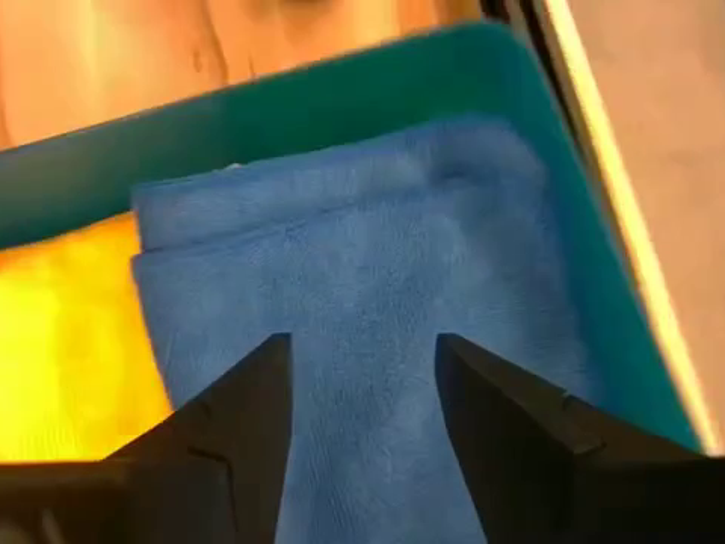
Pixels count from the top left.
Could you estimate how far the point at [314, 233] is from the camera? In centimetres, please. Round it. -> About 17 centimeters.
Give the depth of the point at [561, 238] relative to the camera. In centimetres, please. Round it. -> Approximately 17 centimeters.
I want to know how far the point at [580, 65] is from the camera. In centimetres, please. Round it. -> 24 centimeters, roughly.
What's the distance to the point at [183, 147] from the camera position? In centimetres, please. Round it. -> Roughly 16 centimeters from the viewpoint.
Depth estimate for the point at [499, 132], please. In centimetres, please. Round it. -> That's 18 centimeters.
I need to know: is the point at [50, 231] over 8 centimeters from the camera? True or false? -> true
